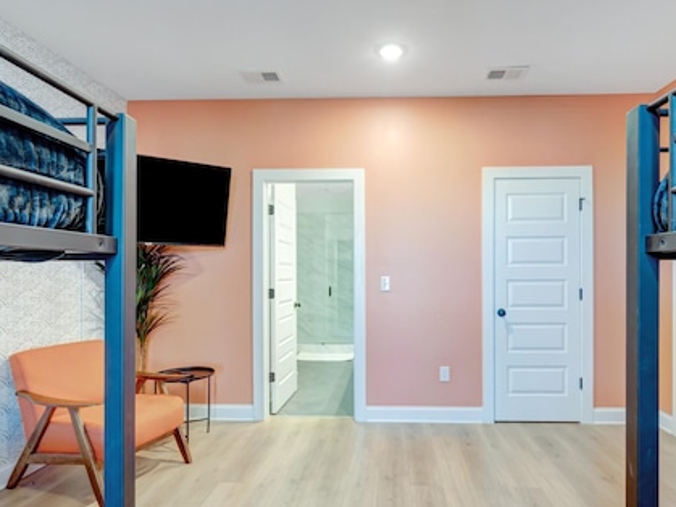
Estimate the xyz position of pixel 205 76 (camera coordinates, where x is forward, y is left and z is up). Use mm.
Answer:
(3447, 962, 1287)

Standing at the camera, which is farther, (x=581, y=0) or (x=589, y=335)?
(x=589, y=335)

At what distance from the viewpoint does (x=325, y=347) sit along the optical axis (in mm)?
6898

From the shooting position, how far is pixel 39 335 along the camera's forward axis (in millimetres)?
2885

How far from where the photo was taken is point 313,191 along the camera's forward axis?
6.57 meters

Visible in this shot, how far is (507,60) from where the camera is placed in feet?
10.0

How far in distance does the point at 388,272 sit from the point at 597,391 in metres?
1.96

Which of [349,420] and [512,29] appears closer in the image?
[512,29]

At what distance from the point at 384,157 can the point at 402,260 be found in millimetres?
864

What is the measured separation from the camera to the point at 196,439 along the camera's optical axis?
3186 mm

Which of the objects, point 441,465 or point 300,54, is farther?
point 300,54

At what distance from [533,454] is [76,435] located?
2.70 metres

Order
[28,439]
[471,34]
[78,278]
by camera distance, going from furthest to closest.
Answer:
[78,278] → [471,34] → [28,439]

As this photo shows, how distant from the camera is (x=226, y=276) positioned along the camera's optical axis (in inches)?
147

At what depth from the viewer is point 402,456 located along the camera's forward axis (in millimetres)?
2771

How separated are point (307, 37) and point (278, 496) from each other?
2.71m

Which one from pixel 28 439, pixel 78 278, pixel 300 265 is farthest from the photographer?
pixel 300 265

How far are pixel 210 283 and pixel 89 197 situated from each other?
105 inches

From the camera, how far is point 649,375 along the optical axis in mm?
1081

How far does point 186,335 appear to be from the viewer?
147 inches

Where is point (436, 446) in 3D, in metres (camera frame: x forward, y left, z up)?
(2.92, -0.69, -1.36)

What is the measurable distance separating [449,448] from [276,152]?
8.75 feet

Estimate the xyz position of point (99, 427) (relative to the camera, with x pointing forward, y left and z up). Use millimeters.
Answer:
(2275, 1218, -900)
